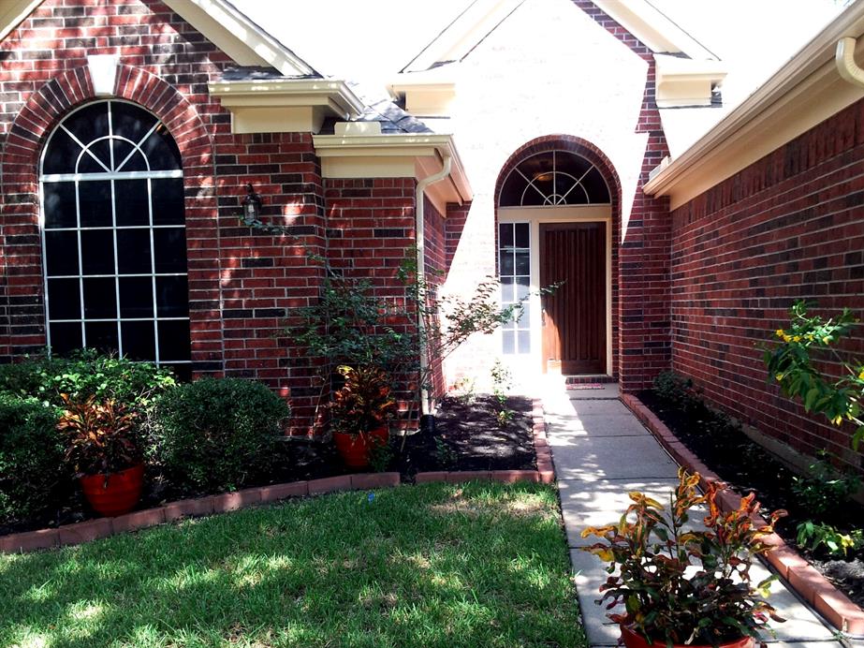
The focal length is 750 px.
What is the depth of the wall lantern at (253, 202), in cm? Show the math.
Edge pixels: (252, 184), (249, 225)
Real span: about 39.2 cm
Span in pixels = sqrt((252 - 249)^2 + (225 - 184)^2) = 41 px
Depth = focal length * real span / span in pixels = 750 * 39.2 / 41 = 717.1 cm
